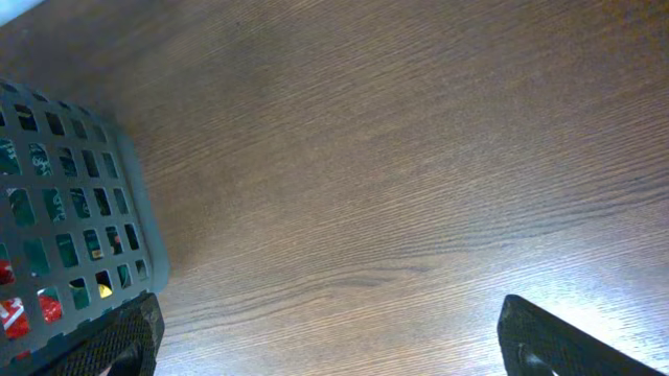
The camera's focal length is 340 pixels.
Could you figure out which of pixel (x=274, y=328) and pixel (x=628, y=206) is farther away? pixel (x=274, y=328)
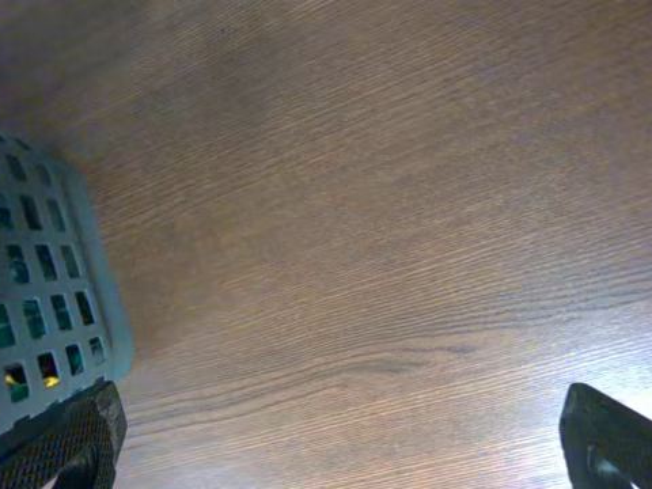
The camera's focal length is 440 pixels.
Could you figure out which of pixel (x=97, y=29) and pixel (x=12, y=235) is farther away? pixel (x=97, y=29)
